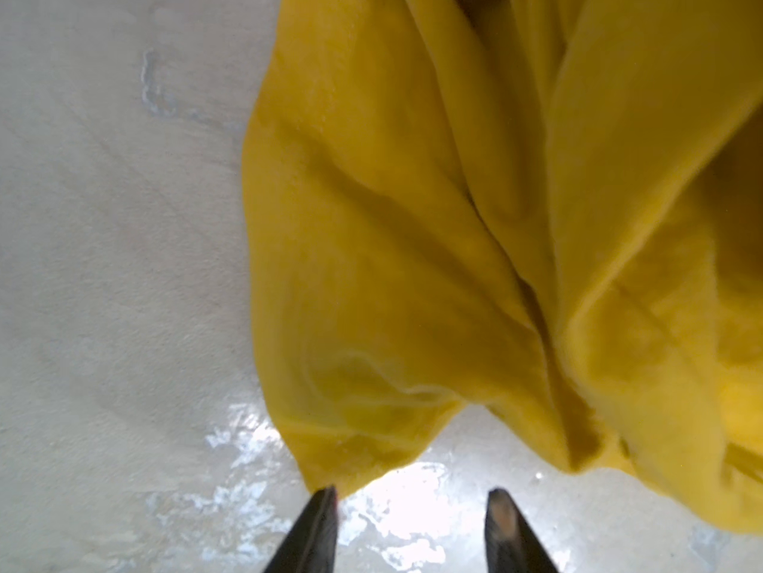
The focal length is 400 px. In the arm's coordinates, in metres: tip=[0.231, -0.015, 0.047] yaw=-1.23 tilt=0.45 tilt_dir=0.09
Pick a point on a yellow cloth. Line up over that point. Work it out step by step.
Yellow cloth: pixel (502, 199)
Spot straight below the gripper: (398, 462)
Gap right in the picture ≈ 0.027 m
Gap up in the picture ≈ 0.071 m
Picture right, in the arm's axes = (cos(yaw), sin(yaw)) = (cos(-1.23), sin(-1.23)) = (0.334, -0.942)
Picture up, in the arm's axes = (-sin(yaw), cos(yaw)) = (0.942, 0.334)
Move = gap right × picture right + gap up × picture up = 0.027 × (0.334, -0.942) + 0.071 × (0.942, 0.334) = (0.076, -0.002) m
Target = tip + move = (0.231, -0.015) + (0.076, -0.002) = (0.307, -0.017) m
Length of the move = √(0.076² + (-0.002)²) = 0.076 m
Lined up before the move (within 0.02 m)? 0.076 ≥ 0.02, so no
